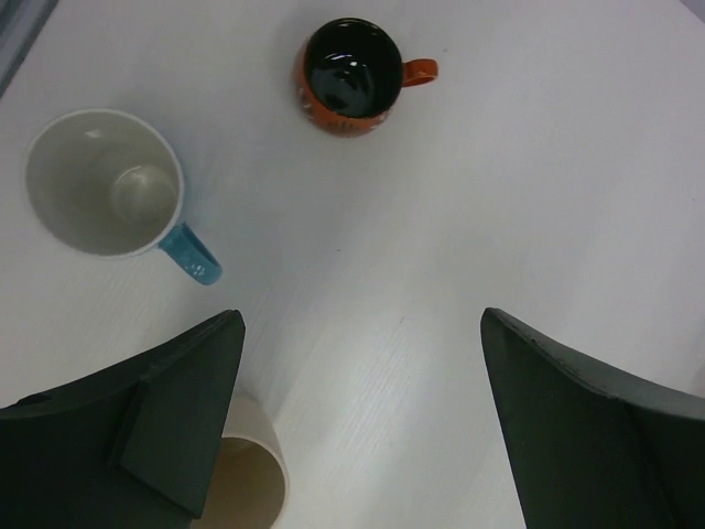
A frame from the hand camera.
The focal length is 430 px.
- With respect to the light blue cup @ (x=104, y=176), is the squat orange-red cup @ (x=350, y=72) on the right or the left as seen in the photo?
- Right.
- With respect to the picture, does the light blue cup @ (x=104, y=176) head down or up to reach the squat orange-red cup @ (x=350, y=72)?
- Up.
